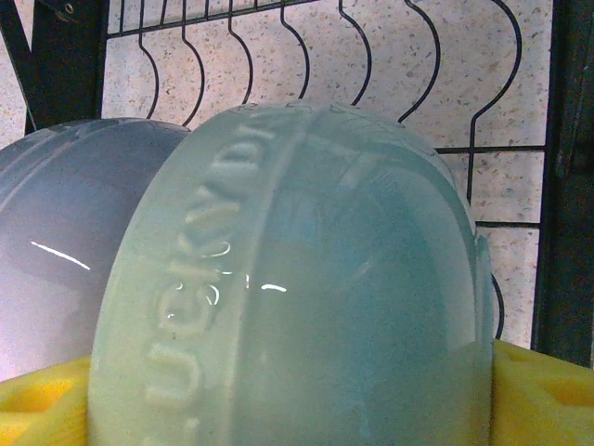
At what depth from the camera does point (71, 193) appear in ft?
0.313

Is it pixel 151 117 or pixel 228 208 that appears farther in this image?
pixel 151 117

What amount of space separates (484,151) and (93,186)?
0.606ft

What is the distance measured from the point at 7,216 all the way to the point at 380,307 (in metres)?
0.093

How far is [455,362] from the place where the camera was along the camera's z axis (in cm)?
6.5

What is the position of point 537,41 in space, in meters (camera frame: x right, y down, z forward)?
(0.125, -0.096, 0.187)

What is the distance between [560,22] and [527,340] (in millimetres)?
153

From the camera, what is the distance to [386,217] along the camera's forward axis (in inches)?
2.67

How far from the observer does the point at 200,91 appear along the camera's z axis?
0.848 feet

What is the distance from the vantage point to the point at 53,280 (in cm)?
8.7

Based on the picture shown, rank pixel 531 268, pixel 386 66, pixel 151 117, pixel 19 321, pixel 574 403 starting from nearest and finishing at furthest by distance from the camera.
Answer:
pixel 574 403 → pixel 19 321 → pixel 531 268 → pixel 386 66 → pixel 151 117

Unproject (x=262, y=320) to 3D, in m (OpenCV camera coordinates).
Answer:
(-0.006, 0.015, 0.057)

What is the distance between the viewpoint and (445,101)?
7.95 inches

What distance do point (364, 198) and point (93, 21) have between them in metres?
0.271

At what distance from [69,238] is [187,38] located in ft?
0.737

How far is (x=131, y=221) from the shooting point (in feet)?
0.231

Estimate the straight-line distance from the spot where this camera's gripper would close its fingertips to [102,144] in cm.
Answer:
8.6

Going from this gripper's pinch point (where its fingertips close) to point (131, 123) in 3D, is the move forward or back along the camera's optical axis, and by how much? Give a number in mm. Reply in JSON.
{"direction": "forward", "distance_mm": 29}

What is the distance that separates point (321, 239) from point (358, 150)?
0.025m

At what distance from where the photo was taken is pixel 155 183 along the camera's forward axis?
74 millimetres

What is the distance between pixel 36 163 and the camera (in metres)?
0.100

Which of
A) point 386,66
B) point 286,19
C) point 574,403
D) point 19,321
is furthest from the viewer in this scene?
point 286,19

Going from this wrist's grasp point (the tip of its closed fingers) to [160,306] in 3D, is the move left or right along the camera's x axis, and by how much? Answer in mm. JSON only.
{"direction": "left", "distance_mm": 25}

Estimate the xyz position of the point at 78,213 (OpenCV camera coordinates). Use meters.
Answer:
(-0.057, -0.003, 0.093)

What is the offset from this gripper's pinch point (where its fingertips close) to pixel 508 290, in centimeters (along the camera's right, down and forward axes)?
(10.8, -0.1, 9.5)

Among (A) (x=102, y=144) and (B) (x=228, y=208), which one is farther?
(A) (x=102, y=144)
